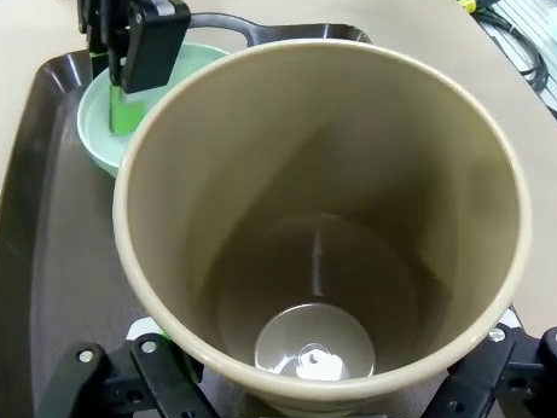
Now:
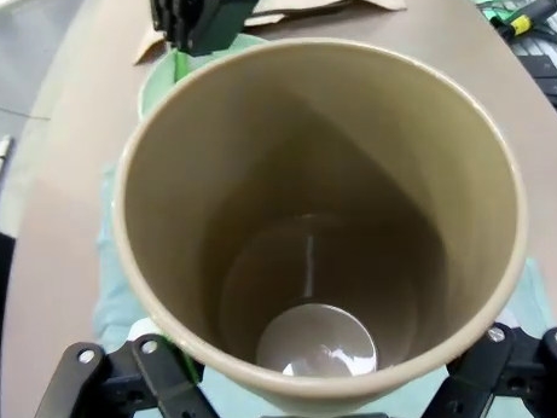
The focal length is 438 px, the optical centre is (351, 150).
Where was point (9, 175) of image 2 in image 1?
out of view
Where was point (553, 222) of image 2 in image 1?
[526, 172]
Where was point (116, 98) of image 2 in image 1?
[33, 25]
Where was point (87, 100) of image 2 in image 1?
[2, 28]
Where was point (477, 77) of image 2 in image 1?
[433, 29]
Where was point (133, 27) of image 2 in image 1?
out of view
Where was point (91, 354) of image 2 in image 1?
on the gripper
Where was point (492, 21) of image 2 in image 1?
out of view
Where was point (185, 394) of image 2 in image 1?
on the gripper
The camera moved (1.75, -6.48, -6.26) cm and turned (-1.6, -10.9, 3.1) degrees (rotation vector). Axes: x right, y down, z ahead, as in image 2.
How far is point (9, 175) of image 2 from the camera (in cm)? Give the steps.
Match in image 1: out of view, so can't triangulate
Estimated depth ~ 161.2 cm
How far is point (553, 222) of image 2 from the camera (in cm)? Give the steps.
Match in image 1: (526, 172)
Lens distortion: too large to triangulate
Estimated depth ~ 35.8 cm
